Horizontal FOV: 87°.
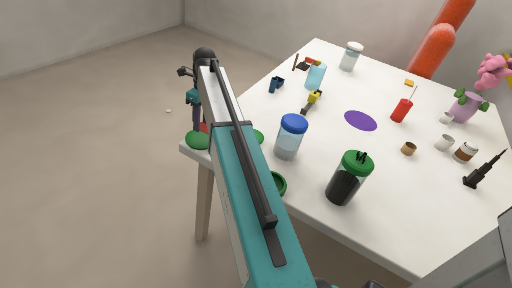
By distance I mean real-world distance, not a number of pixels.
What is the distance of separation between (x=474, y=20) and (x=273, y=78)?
2.20 m

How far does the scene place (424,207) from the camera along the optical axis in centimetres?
104.9

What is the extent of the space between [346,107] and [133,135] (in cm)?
156.7

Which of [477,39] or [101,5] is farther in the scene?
[101,5]

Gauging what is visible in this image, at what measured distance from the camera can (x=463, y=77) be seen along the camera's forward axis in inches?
104.15

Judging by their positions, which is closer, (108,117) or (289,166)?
(289,166)

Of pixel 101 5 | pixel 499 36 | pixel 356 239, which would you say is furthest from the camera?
pixel 101 5

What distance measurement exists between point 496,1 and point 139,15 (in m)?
3.54

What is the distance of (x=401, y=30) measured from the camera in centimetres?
268.5

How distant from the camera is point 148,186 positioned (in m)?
1.77

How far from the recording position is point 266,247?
0.42m

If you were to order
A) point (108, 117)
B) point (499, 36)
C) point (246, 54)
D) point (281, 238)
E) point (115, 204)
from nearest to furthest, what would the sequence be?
point (281, 238), point (115, 204), point (108, 117), point (499, 36), point (246, 54)

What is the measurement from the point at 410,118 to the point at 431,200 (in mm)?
619

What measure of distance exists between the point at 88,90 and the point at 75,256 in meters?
1.56

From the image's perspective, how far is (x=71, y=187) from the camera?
1.66 m

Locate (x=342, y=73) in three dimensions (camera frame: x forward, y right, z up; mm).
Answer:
(1830, 588, 479)

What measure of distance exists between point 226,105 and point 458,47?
2881 mm

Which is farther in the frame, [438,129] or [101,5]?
[101,5]

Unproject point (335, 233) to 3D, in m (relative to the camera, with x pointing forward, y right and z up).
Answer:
(0.905, 0.267, -0.301)

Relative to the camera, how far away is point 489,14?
7.611ft

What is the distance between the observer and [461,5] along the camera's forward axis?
197.9cm

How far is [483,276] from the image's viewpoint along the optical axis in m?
0.36

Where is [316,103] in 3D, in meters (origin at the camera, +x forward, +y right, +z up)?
(1.479, 0.332, 0.222)
